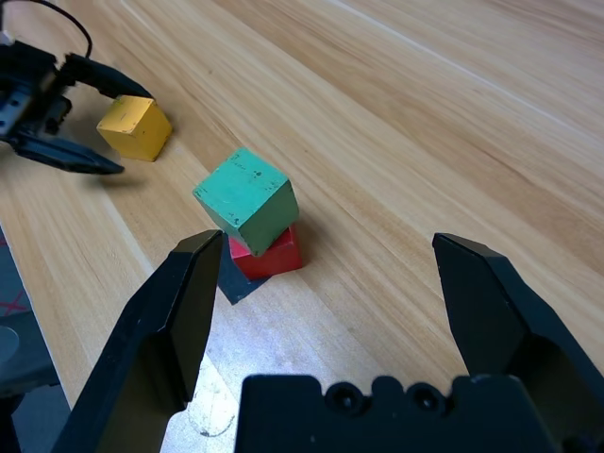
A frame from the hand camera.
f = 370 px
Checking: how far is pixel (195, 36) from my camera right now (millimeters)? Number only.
430
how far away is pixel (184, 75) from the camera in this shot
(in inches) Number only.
15.6
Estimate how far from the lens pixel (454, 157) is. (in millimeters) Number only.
276
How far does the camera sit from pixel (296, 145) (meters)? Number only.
0.313
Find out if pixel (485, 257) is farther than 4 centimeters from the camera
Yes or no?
Yes
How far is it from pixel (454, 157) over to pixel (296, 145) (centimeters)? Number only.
12.4
